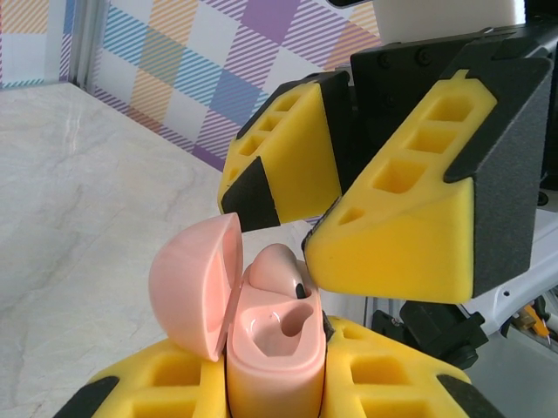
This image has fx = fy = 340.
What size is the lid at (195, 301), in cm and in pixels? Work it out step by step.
True size ≈ 2.8 cm
Edge pixels: (195, 224), (195, 353)
Apparent size = 353 - 224 = 129 px
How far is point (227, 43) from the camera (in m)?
0.654
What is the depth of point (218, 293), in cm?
7.1
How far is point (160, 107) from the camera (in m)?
0.750
